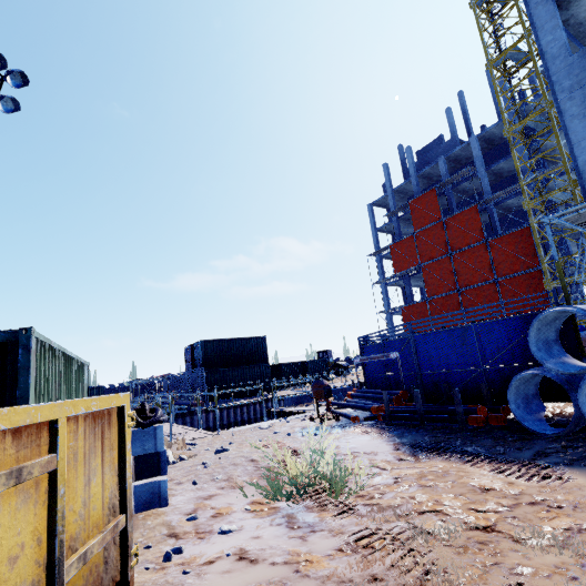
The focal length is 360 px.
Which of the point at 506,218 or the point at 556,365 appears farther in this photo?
the point at 506,218

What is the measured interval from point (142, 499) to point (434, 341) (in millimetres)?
8130

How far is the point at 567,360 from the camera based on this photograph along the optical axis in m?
6.83

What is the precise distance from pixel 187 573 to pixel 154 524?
5.48ft

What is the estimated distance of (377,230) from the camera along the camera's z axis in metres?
49.8

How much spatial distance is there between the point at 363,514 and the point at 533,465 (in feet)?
9.21

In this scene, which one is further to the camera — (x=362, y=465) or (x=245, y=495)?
(x=362, y=465)

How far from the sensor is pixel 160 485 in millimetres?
5190

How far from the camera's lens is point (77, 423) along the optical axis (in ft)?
8.52

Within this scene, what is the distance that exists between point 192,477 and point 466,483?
4.54 m

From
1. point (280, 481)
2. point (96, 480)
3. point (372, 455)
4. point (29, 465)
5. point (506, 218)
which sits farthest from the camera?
point (506, 218)

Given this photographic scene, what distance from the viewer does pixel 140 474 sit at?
5330 millimetres

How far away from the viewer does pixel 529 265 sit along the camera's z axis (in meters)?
31.0

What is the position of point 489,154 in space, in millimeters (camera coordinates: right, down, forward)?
(22523, -15745, 40326)

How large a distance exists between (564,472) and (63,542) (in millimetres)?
5750

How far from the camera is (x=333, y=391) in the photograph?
18526mm

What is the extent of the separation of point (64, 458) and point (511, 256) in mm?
37211

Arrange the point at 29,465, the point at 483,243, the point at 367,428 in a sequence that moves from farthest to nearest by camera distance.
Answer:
the point at 483,243 → the point at 367,428 → the point at 29,465

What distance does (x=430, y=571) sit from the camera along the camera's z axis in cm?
289

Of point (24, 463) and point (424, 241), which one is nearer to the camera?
point (24, 463)

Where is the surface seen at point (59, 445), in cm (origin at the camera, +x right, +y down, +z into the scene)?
(-149, 97, 228)

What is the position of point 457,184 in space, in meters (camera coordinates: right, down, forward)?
(18.45, -12.06, 39.47)

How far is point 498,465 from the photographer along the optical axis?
536 cm
